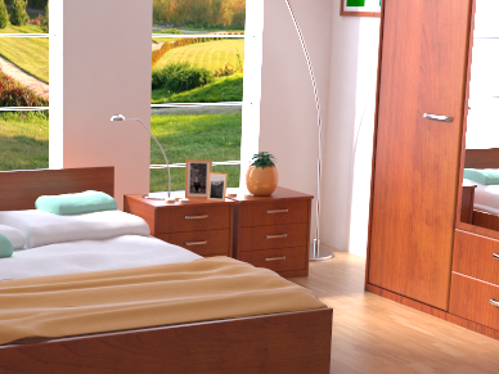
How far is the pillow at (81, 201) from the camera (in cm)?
552.7
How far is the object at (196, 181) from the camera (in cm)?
571.5
